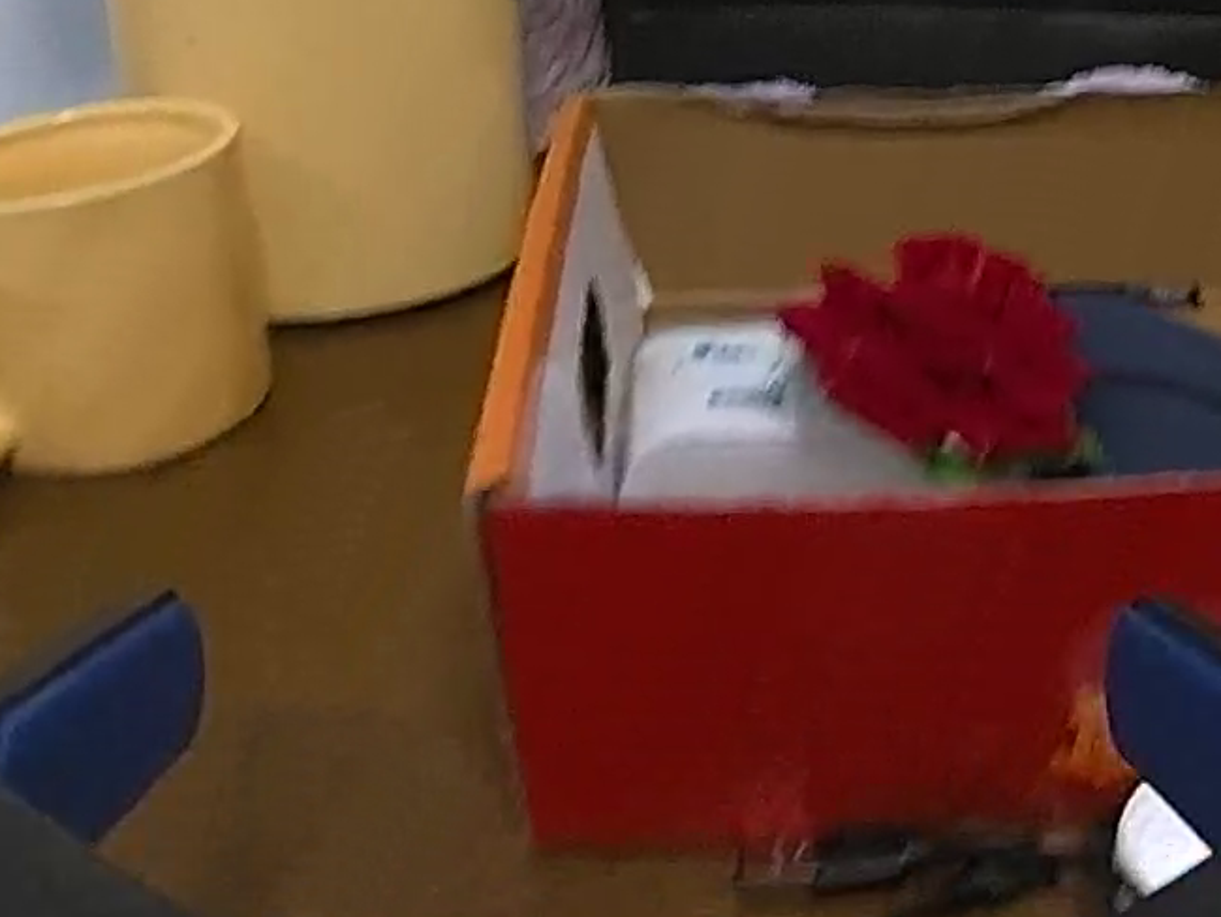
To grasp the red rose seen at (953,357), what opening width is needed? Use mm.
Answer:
52 millimetres
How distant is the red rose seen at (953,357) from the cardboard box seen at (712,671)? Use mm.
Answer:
69 millimetres
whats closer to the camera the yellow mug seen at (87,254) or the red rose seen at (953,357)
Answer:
the red rose
